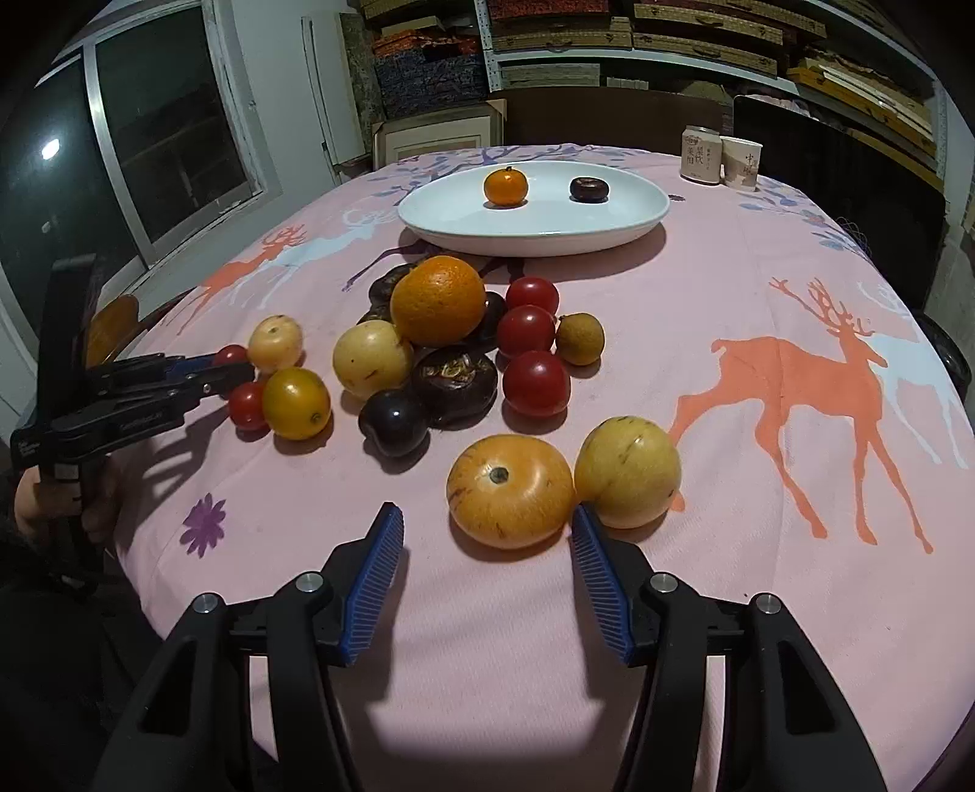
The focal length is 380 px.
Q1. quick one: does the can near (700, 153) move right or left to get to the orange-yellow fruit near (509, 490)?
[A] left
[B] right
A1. A

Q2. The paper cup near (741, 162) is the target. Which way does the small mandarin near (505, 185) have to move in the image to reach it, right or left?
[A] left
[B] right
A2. B

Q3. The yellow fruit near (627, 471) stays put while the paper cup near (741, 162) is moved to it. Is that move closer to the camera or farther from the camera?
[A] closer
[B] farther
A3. A

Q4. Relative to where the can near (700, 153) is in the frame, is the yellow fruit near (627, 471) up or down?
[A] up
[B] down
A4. B

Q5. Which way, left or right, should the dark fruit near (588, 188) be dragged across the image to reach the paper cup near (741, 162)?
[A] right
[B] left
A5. A

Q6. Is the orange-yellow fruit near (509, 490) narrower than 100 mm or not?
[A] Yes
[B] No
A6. A

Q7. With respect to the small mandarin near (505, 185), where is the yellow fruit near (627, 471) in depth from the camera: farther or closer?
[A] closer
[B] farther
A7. A

